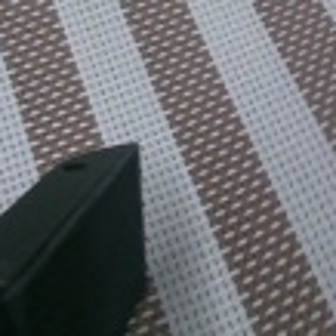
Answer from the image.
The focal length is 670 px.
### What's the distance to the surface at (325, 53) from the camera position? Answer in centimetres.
roughly 10.7 cm

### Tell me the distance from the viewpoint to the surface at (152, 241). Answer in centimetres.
roughly 9.8 cm

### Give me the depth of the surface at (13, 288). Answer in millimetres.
roughly 64 mm

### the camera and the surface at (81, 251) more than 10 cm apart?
no

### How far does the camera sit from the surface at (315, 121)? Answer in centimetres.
roughly 10.0 cm

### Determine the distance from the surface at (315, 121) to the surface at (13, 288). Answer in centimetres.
roughly 5.3 cm

